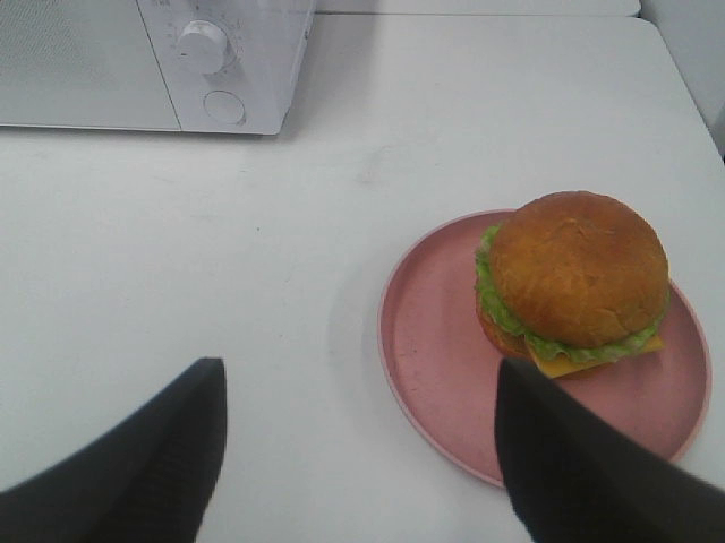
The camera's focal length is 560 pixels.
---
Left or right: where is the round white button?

Left.

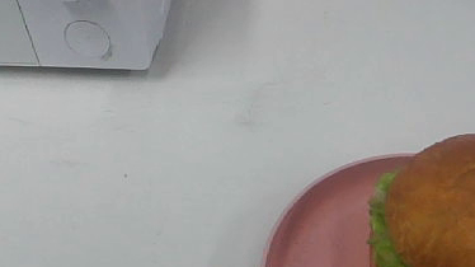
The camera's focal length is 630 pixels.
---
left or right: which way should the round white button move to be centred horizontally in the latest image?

Right.

